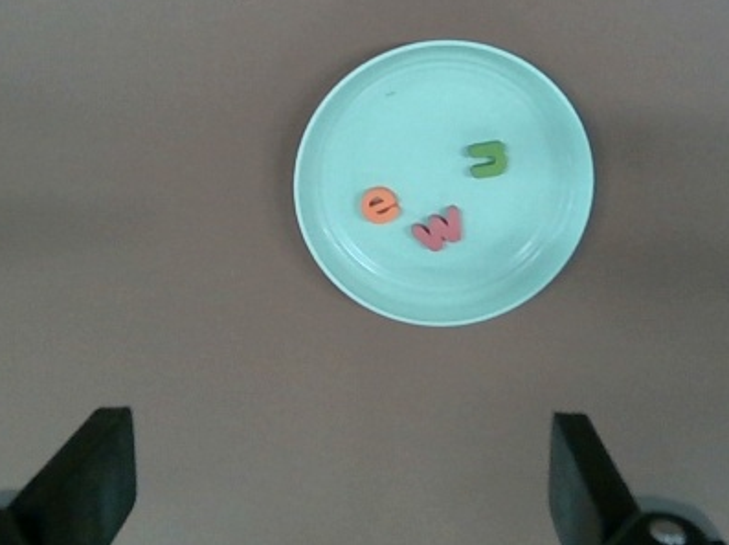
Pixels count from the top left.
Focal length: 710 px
What distance separates the round pale green plastic plate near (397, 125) from the camera (meters)? Answer in JSON.
=> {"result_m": 0.481}
Does reaching the round pale green plastic plate mean moving the hand left or right? Answer in JSON.
=> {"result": "right"}
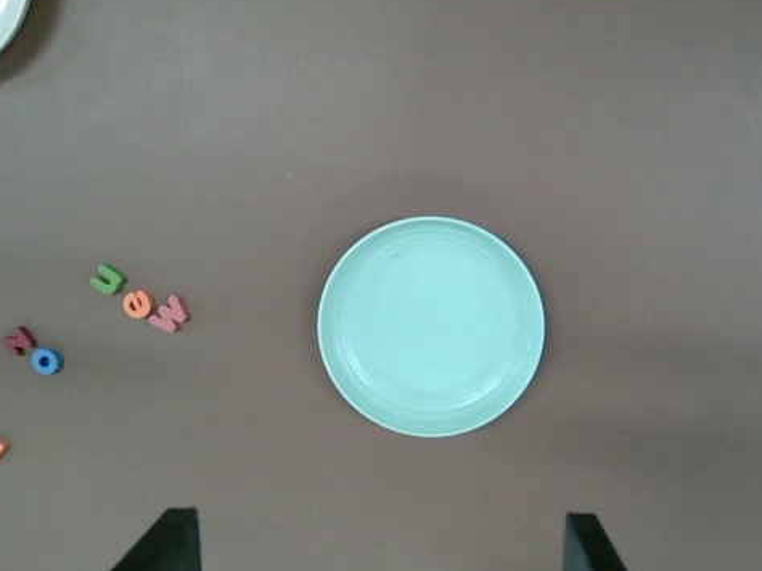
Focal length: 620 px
What distance separates the round pale green plastic plate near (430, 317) from the camera (meters)? Answer in JSON.
=> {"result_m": 0.565}
Does reaching the round pale green plastic plate mean moving the hand left or right? Answer in JSON.
=> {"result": "right"}
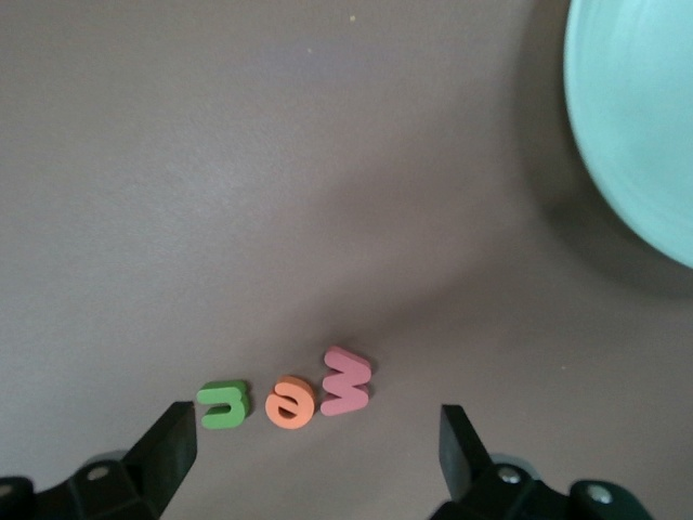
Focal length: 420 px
What distance separates the round pale green plastic plate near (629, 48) from the camera (meters)? Answer in JSON.
=> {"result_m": 0.181}
Does reaching the round pale green plastic plate mean moving the hand left or right? Answer in JSON.
=> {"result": "right"}
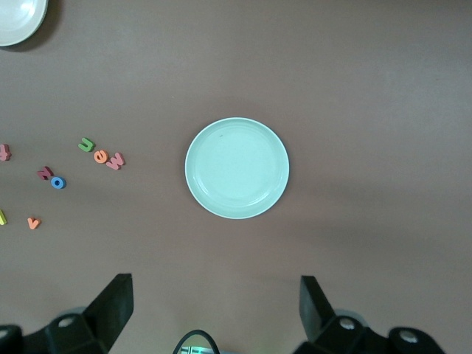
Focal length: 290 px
What distance separates the round pale green plastic plate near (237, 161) from the camera (meters)? Answer in JSON.
=> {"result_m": 0.562}
Does reaching the round pale green plastic plate mean moving the hand left or right? Answer in JSON.
=> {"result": "right"}
